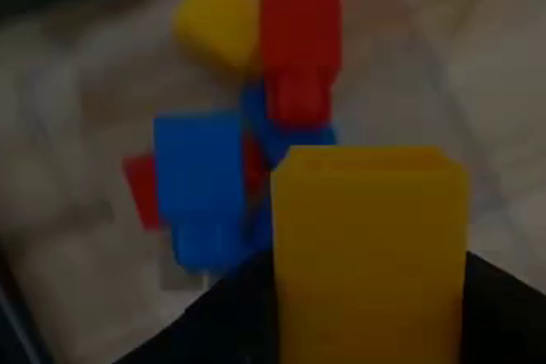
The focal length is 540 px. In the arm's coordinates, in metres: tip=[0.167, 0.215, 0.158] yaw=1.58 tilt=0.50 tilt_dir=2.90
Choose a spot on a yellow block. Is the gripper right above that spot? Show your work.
Yellow block: pixel (370, 269)
Where the gripper would land: (369, 275)
Offset right in the picture ≈ -0.005 m
Offset up in the picture ≈ 0.002 m
Picture right, in the arm's axes = (cos(yaw), sin(yaw)) = (cos(1.58), sin(1.58)) = (-0.009, 1.000)
Picture up, in the arm's axes = (-sin(yaw), cos(yaw)) = (-1.000, -0.009)
Move = offset right * picture right + offset up * picture up = -0.005 * (-0.009, 1.000) + 0.002 * (-1.000, -0.009) = (-0.002, -0.005) m
Target = tip + move = (0.167, 0.215) + (-0.002, -0.005) = (0.165, 0.210) m
Distance to move = sqrt((-0.002)^2 + (-0.005)^2) = 0.005 m
Lined up (within 0.02 m)? 0.005 < 0.02, so yes
